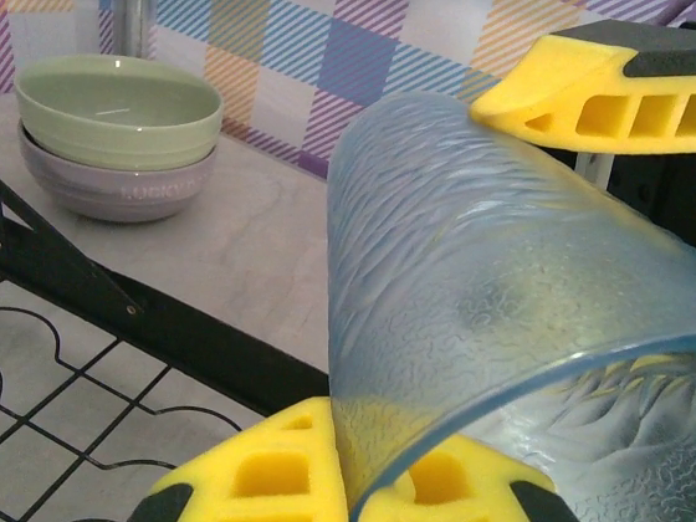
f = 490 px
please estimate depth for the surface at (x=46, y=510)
210 mm
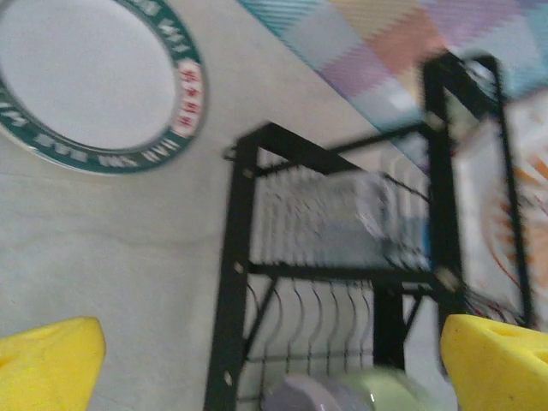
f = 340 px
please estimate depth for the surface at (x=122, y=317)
297 mm
